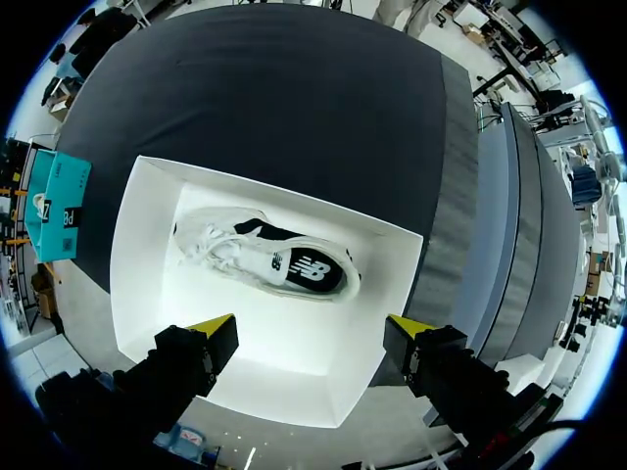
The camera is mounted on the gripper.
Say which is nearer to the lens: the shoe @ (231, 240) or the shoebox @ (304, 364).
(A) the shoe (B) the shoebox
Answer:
A
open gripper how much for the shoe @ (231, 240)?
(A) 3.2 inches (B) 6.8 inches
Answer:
A
